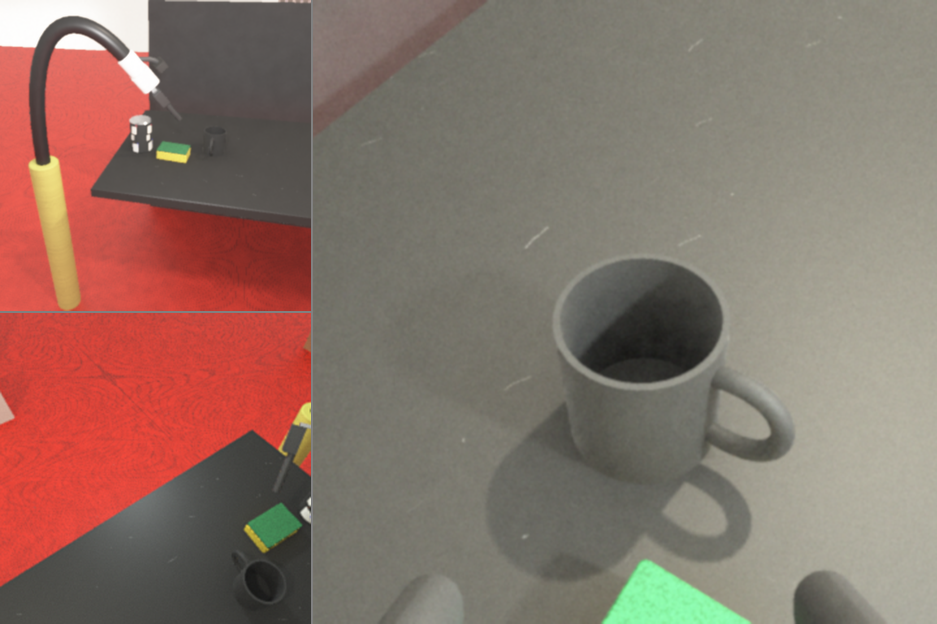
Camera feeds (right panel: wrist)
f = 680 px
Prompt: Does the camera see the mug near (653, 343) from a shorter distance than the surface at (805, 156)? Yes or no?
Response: Yes

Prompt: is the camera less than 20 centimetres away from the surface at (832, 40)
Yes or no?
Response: No

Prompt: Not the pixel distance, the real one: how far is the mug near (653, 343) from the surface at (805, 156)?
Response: 205 millimetres

